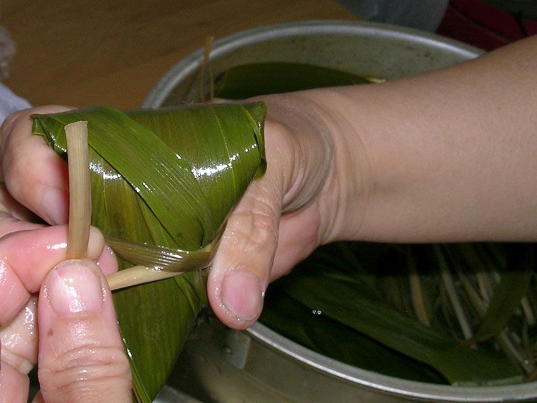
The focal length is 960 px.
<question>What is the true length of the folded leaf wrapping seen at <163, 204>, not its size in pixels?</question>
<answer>roughly 8.3 centimetres</answer>
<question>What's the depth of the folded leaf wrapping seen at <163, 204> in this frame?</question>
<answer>roughly 27.2 centimetres</answer>
